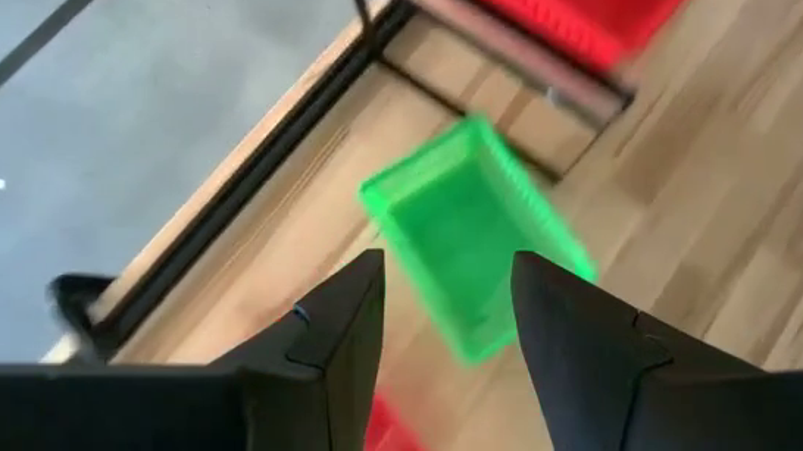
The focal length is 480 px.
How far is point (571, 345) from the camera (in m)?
0.08
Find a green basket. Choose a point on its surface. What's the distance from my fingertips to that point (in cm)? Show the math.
Where the fingertips would meet: pixel (457, 273), depth ≈ 11.0 cm
Green basket: pixel (477, 240), depth ≈ 39.9 cm
Ahead = object depth − fingertip depth = 39.9 − 11.0 = 28.9 cm
Right of the fingertips ≈ 4.3 cm
Down from the fingertips ≈ 2.2 cm
Total distance = √(ahead² + right² + down²) = √(28.9² + 4.3² + 2.2²) = 29.3 cm
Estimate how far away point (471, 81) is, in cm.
43.9
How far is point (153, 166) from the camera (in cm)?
130.5
